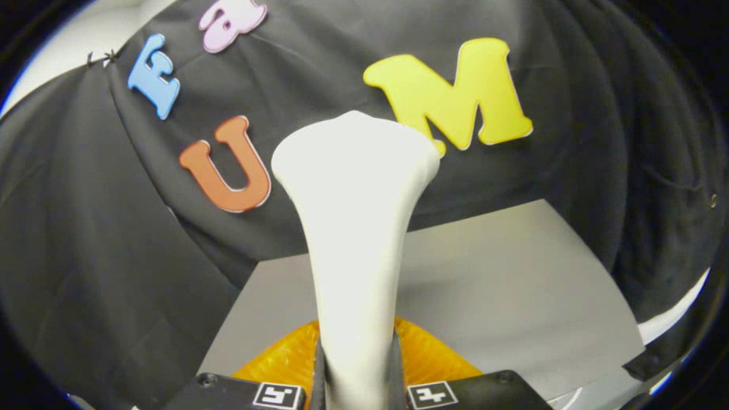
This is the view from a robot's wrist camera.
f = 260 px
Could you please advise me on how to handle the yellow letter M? Grip it gently by one of its thick strokes and lift it without bending it.
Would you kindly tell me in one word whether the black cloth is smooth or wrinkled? Wrinkled
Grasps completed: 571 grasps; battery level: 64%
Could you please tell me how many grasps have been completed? 571 grasps
Tell me how far into the scene the spot seen at [430, 360] sits, measured from the camera. No need to be exact. Tell me briefly. Its depth is about 86 millimeters.
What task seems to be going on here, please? Handling a white object with a gripper
